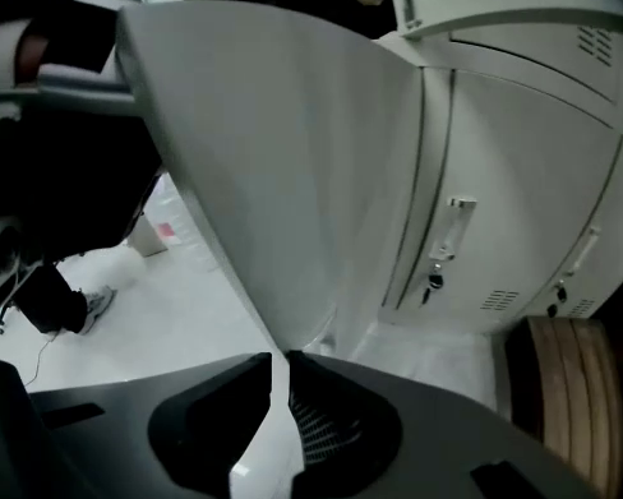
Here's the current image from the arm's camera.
deeper object, point <158, 221> vs point <202, 273> = Point <202, 273>.
point <204, 262> distance from lens = 656 millimeters.
3D distance between point <158, 221> and point <197, 347> = 428 millimeters.
viewer distance to point <194, 291> = 613 millimeters.
farther from viewpoint point <184, 379> vs point <197, 347> = Point <197, 347>.
real distance point <194, 291> to point <141, 310> = 258 millimeters.
camera range to point <141, 310> = 555 millimeters.
